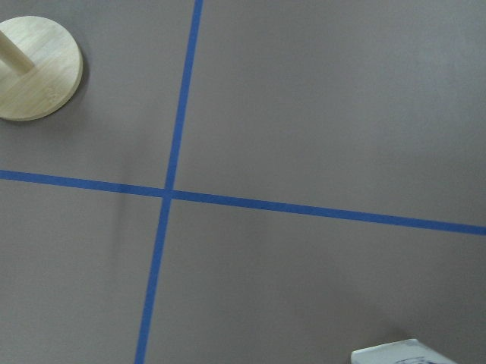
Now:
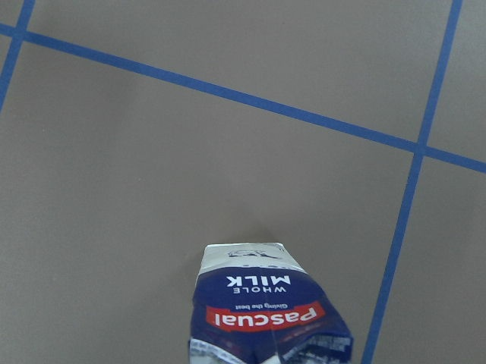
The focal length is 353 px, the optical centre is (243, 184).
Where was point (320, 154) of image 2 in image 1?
[429, 253]
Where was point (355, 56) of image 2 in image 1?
[439, 167]
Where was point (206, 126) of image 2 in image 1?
[332, 245]
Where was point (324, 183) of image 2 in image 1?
[438, 278]
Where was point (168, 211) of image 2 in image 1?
[314, 325]
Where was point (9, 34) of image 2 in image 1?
[159, 195]
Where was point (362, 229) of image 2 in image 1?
[478, 313]
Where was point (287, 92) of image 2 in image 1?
[392, 206]
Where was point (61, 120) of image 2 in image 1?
[212, 260]
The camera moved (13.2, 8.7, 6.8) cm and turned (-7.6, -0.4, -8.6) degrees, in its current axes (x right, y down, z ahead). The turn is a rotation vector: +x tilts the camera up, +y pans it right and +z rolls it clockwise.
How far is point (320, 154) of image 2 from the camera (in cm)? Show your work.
Match in image 1: (429, 253)
Lens distortion: small
With the camera's turn undone = (429, 253) rotated by (7.6, 0.4, 8.6) degrees = (419, 232)
Parallax in x = 419 - 320 = 99 px
Pixels from centre = 419 - 243 = 176 px
Depth = (focal length * move right - pixels from centre * move ahead) / parallax = (353 * 13.2 - 176 * 6.8) / 99 = (4659.6 - 1196.8) / 99 = 3462.8 / 99 = 35.0 cm
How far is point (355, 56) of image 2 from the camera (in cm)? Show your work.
Match in image 1: (439, 167)
Lens distortion: small
With the camera's turn undone = (439, 167) rotated by (7.6, 0.4, 8.6) degrees = (448, 150)
Parallax in y = 150 - 56 = 94 px
Pixels from centre = 150 - 184 = -34 px
Depth = (focal length * move down - pixels from centre * move ahead) / parallax = (353 * 8.7 - (-34) * 6.8) / 94 = (3071.1 - (-231.2)) / 94 = 3302.3 / 94 = 35.1 cm
